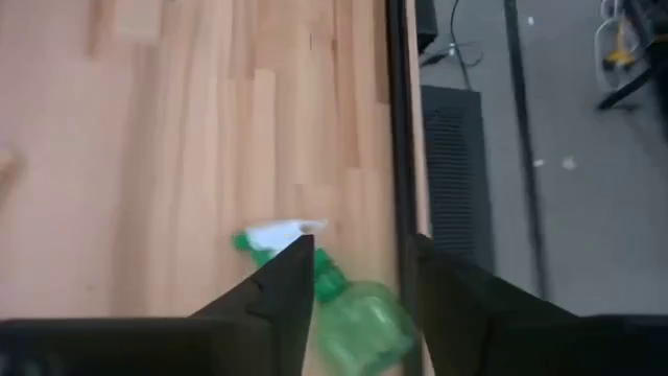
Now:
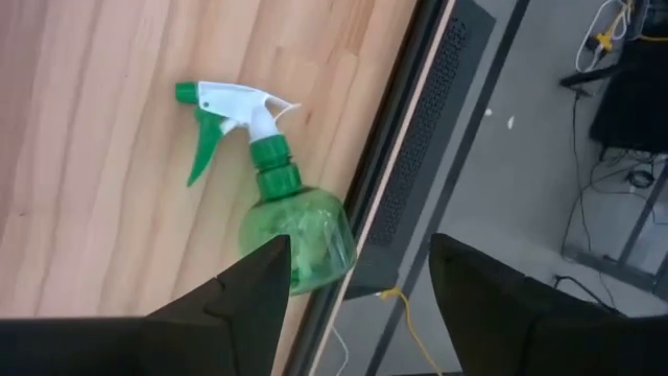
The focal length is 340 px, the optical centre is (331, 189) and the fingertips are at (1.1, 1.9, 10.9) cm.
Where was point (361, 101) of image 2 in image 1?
[377, 199]
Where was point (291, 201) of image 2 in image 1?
[342, 296]
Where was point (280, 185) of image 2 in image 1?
[329, 286]
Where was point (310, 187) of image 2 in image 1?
[354, 281]
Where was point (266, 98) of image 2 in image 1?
[299, 225]
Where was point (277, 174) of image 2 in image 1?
[324, 279]
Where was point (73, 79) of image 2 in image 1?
[166, 256]
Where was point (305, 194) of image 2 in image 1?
[351, 288]
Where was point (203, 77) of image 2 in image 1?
[249, 226]
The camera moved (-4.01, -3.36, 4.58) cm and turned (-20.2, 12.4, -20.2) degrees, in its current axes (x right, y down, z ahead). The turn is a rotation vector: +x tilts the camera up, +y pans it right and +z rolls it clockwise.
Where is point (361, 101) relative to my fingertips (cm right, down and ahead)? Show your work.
In image 1: (377, 199)
Lens distortion: small
With the camera's turn undone = (377, 199) rotated by (20.2, -12.4, 20.2) degrees = (320, 81)
Shift in x = 320 − 361 = -41 px
Pixels from centre = 320 − 331 = -11 px
Depth = (focal length × move right − pixels from centre × move ahead) ÷ shift = (340 × (-4.01) − (-11) × 4.58) ÷ (-41) = (-1363.4 − (-50.38)) ÷ (-41) = -1313.02 ÷ (-41) = 32.0 cm
Right of the camera = (x − centre x) × depth ÷ focal length = (361 − 331) × 32.0 ÷ 340 = 2.8 cm
Down from the camera = (y − centre y) × depth ÷ focal length = (101 − 189) × 32.0 ÷ 340 = -8.3 cm
From the fingertips = (right, down, depth) − fingertips = (2.8, -8.3, 32.0) − (1.1, 1.9, 10.9) = (1.7, -10.2, 21.1) cm
Would closing now pinch that exact spot? no
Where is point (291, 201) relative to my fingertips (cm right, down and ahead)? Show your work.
In image 1: (342, 296)
Lens distortion: small
With the camera's turn undone = (342, 296) rotated by (20.2, -12.4, 20.2) degrees = (253, 160)
Shift in y = 160 − 201 = -41 px
Pixels from centre = 160 − 189 = -29 px
Depth = (focal length × move down − pixels from centre × move ahead) ÷ shift = (340 × (-3.36) − (-29) × 4.58) ÷ (-41) = (-1142.4 − (-132.82)) ÷ (-41) = -1009.58 ÷ (-41) = 24.6 cm
Right of the camera = (x − centre x) × depth ÷ focal length = (291 − 331) × 24.6 ÷ 340 = -2.9 cm
Down from the camera = (y − centre y) × depth ÷ focal length = (201 − 189) × 24.6 ÷ 340 = 0.9 cm
From the fingertips = (right, down, depth) − fingertips = (-2.9, 0.9, 24.6) − (1.1, 1.9, 10.9) = (-4.0, -1.0, 13.7) cm
Would closing now pinch that exact spot? no
